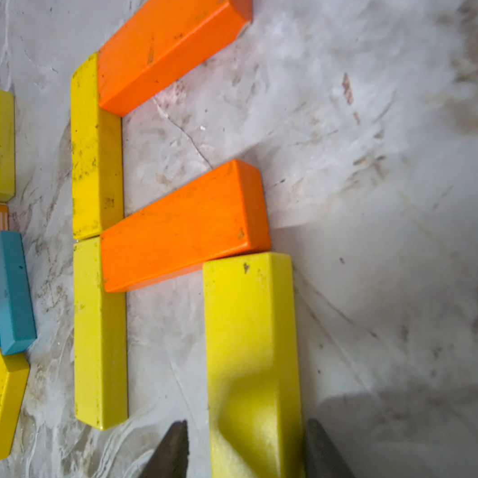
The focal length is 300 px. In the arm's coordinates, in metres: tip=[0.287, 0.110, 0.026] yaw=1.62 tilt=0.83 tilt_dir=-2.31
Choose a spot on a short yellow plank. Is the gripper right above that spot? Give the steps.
Short yellow plank: at (250, 324)
Going straight down, the gripper lands at: (247, 438)
Offset right in the picture ≈ 0.004 m
Offset up in the picture ≈ 0.034 m
Picture right, in the arm's axes = (cos(yaw), sin(yaw)) = (cos(1.62), sin(1.62)) = (-0.049, 0.999)
Picture up, in the arm's axes = (-sin(yaw), cos(yaw)) = (-0.999, -0.049)
Move = offset right * picture right + offset up * picture up = 0.004 * (-0.049, 0.999) + 0.034 * (-0.999, -0.049) = (-0.034, 0.002) m
New position = tip + move = (0.287, 0.110) + (-0.034, 0.002) = (0.253, 0.112) m
Length of the move = sqrt((-0.034)^2 + 0.002^2) = 0.034 m
Lined up (within 0.02 m)? 0.034 >= 0.02, so no
